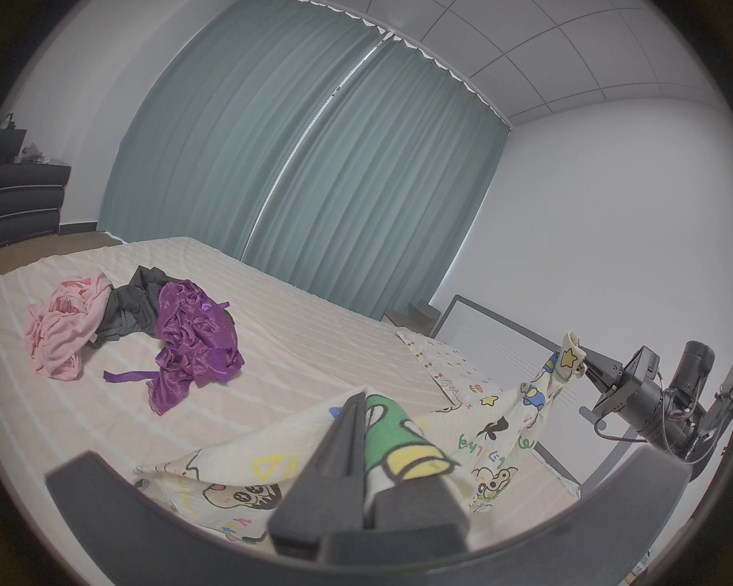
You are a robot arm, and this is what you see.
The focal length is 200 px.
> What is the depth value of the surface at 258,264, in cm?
139.1 cm.
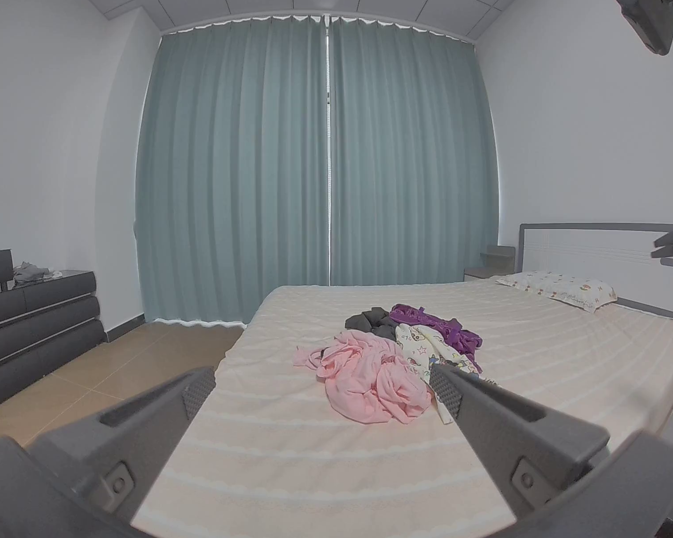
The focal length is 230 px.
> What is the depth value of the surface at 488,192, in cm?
187.8 cm.
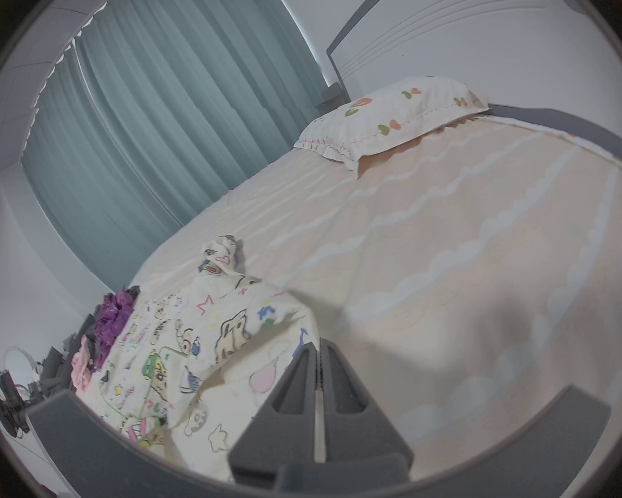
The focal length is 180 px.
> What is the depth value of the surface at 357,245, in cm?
16.9 cm.
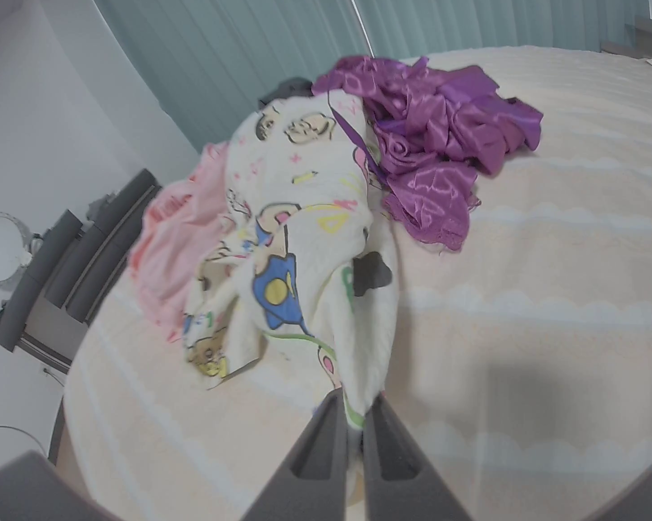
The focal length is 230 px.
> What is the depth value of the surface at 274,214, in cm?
13.1 cm.
